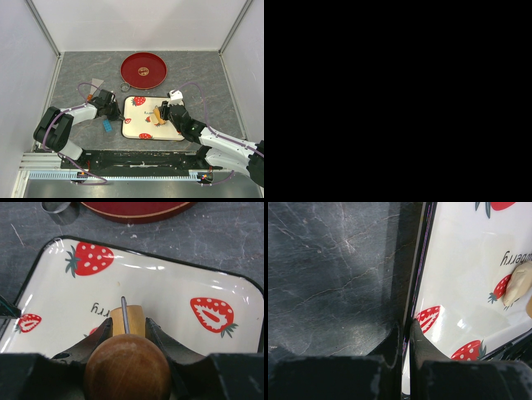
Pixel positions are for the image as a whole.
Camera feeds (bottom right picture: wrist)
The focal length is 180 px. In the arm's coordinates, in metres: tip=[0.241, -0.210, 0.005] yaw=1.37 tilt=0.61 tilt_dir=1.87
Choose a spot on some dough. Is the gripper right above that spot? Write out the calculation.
Dough: pixel (521, 280)
Going straight down, the gripper lands at: (403, 320)
Offset right in the image ≈ 0.161 m
Offset up in the image ≈ -0.002 m
Image right, in the arm's axes = (cos(yaw), sin(yaw)) = (cos(1.37), sin(1.37)) = (0.199, 0.980)
Image up, in the arm's axes = (-sin(yaw), cos(yaw)) = (-0.980, 0.199)
Move = offset right × image right + offset up × image up = 0.161 × (0.199, 0.980) + (-0.002) × (-0.980, 0.199) = (0.034, 0.157) m
Target = tip + move = (0.241, -0.210) + (0.034, 0.157) = (0.275, -0.053) m
Distance to move = √(0.034² + 0.157²) = 0.161 m
Lined up (within 0.02 m)? 0.161 ≥ 0.02, so no
